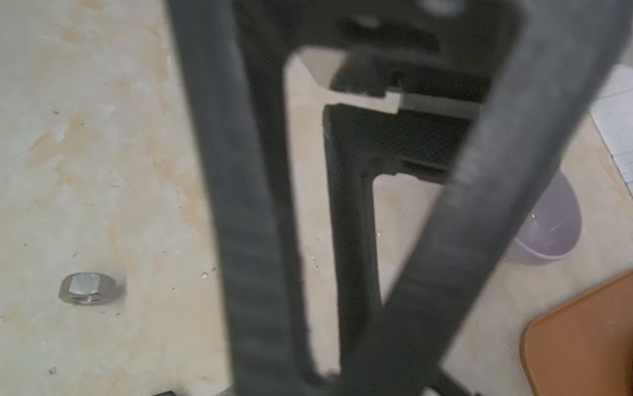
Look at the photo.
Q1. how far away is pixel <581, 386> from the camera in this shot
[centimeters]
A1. 36.7 cm

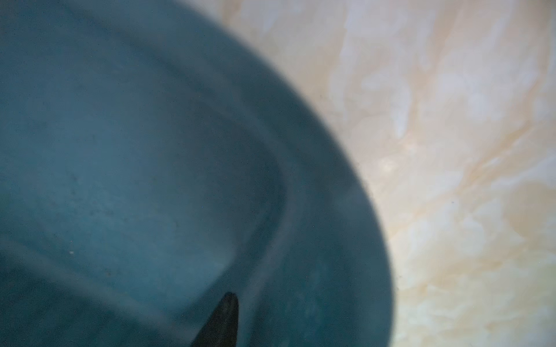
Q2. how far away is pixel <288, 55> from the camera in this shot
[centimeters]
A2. 7.7 cm

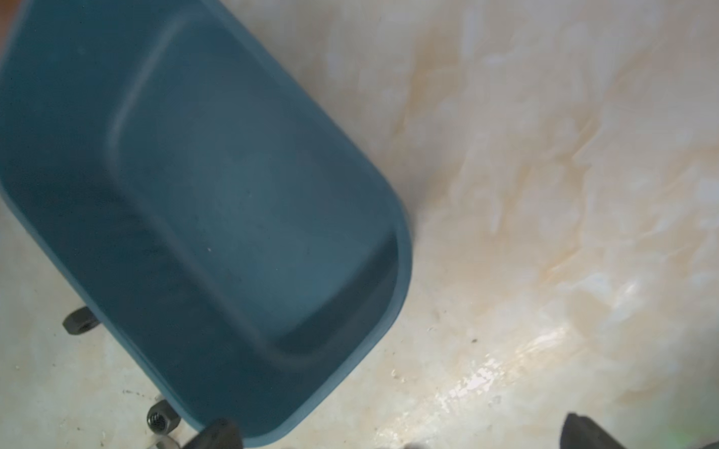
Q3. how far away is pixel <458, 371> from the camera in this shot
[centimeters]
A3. 20.5 cm

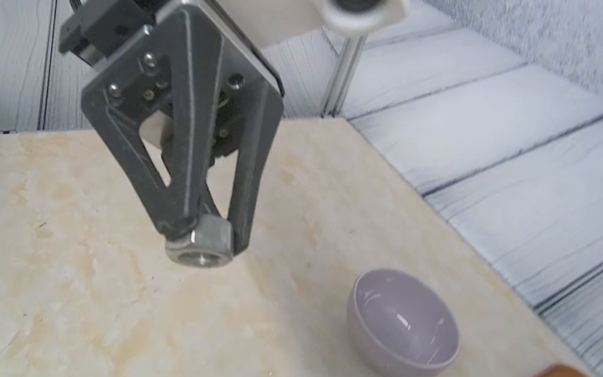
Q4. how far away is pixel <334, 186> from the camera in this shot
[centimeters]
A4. 70.1 cm

